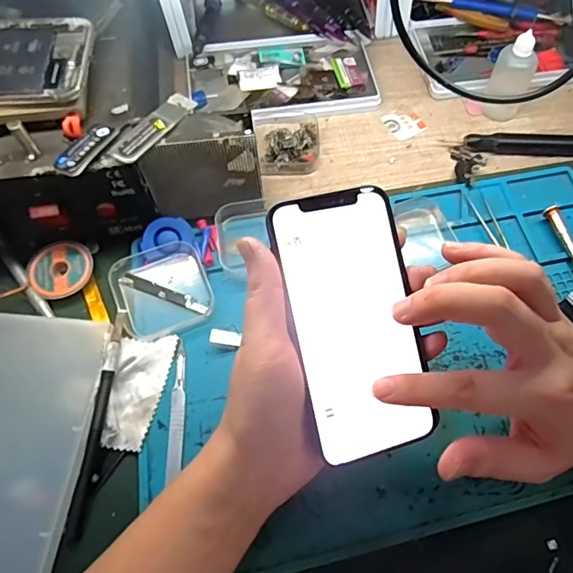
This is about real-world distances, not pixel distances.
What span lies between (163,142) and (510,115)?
12.69 inches

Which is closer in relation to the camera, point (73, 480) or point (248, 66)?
point (73, 480)

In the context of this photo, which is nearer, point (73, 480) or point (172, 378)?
point (73, 480)

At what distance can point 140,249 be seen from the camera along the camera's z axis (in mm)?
383

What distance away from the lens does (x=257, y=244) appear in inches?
10.07

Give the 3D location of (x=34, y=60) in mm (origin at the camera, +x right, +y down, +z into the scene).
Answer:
(-157, -144, 332)

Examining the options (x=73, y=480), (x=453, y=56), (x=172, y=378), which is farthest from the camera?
(x=453, y=56)

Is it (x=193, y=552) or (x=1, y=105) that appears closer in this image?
(x=193, y=552)

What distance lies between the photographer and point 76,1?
375 mm

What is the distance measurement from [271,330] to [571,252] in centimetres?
25.9

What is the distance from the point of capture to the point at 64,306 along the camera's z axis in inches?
15.06

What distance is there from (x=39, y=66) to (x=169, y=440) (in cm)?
25.1

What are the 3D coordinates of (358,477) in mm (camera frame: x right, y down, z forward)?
(46, 119, 306)

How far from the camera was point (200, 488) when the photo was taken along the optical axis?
250mm

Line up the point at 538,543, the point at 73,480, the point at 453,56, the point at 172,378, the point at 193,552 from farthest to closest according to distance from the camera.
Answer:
the point at 453,56 → the point at 172,378 → the point at 73,480 → the point at 538,543 → the point at 193,552

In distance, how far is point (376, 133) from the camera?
0.443 meters

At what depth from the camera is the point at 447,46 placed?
48.7 centimetres

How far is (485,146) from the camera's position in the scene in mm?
411

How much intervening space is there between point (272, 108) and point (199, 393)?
0.863ft

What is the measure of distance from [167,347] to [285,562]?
15.7 centimetres

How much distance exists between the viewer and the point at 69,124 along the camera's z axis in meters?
0.335

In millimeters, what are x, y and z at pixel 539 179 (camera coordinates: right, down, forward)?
(221, -94, 398)

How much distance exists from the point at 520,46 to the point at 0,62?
15.09 inches
